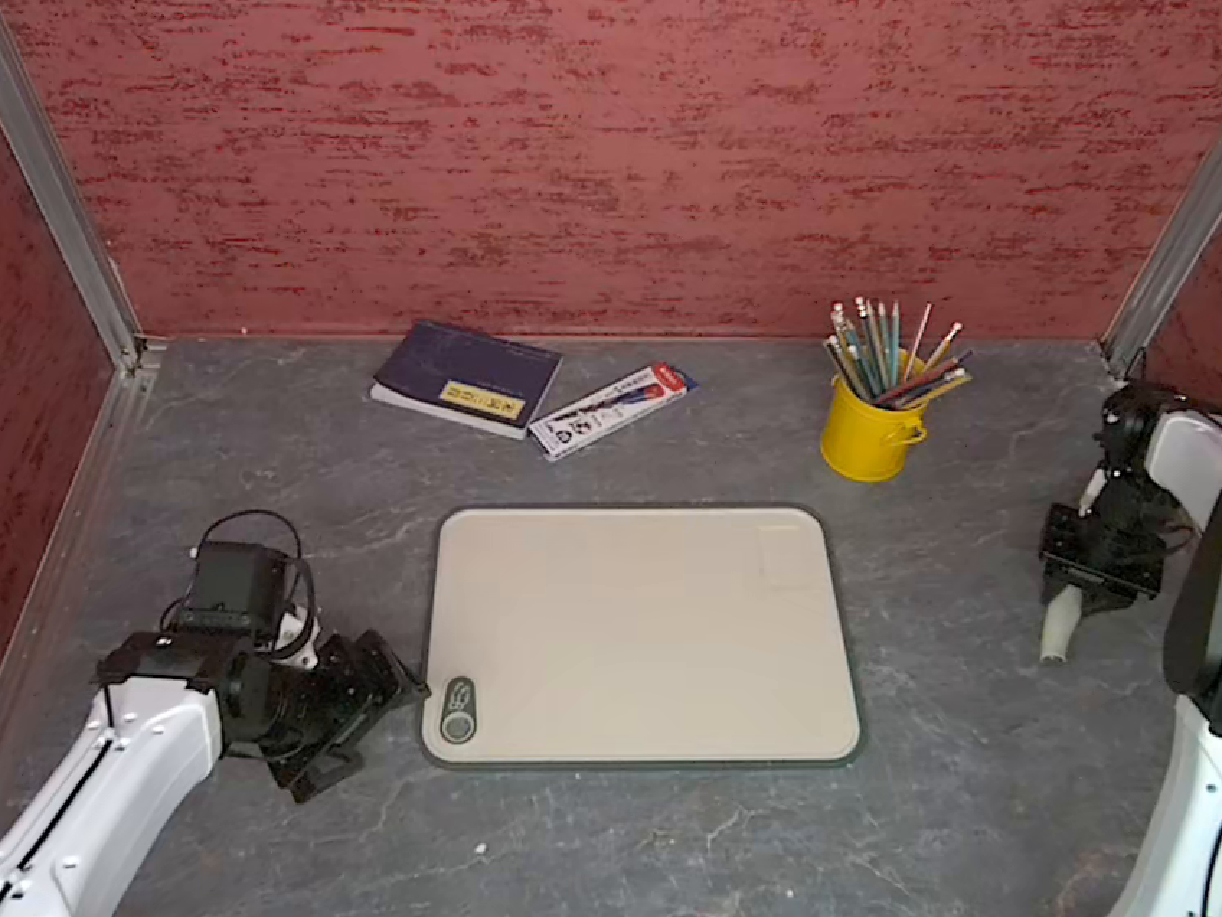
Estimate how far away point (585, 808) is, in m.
0.885
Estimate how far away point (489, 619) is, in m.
0.992
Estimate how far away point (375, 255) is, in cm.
117.3
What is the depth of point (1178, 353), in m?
1.172
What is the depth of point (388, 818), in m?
0.881
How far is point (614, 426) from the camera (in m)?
1.150
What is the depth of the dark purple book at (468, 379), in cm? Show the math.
Endpoints: (389, 359), (546, 399)
Real size ≈ 18.9 cm
Apparent size = sqrt((546 - 389)^2 + (399 - 359)^2) = 162 px
Focal length ≈ 1040 px
Distance from the camera = focal length * real size / apparent size = 1040 * 18.9 / 162 = 121.3 cm
